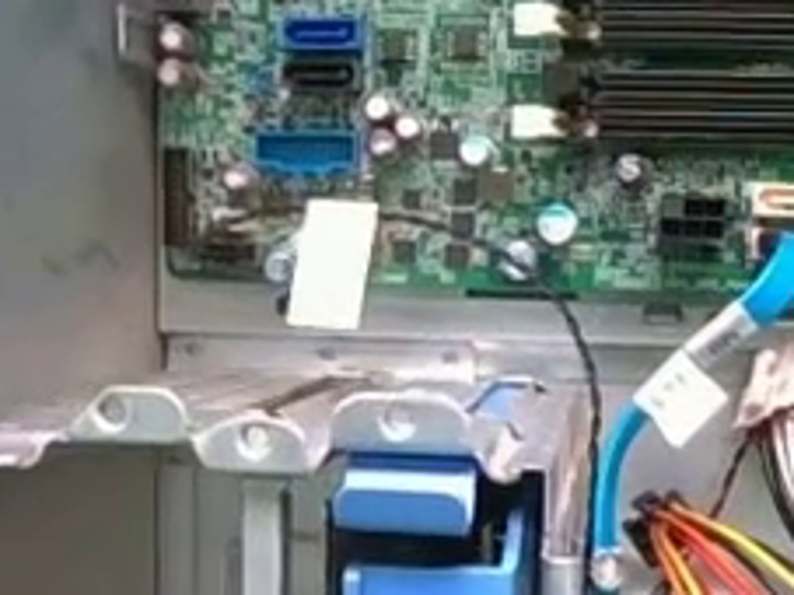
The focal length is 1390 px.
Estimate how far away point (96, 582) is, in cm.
29.1
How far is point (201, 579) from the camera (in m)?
0.336
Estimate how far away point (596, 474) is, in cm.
26.0
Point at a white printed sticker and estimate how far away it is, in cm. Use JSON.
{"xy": [341, 222], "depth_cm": 25.2}
